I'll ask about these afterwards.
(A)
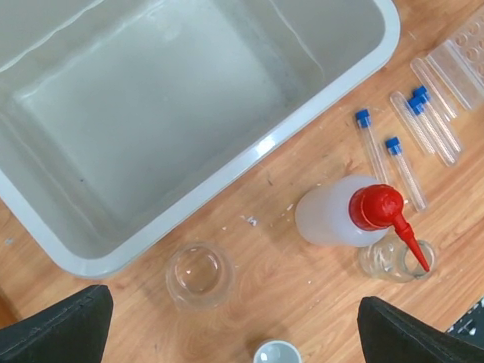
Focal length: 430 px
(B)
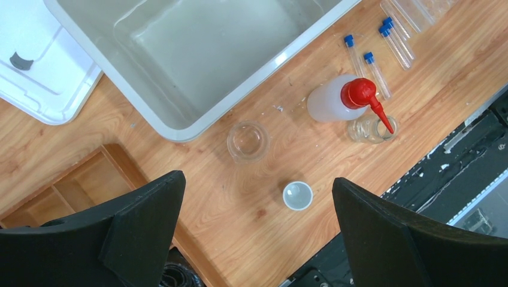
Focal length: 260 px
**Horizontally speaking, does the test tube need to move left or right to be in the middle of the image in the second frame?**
left

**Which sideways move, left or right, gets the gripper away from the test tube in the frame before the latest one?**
left

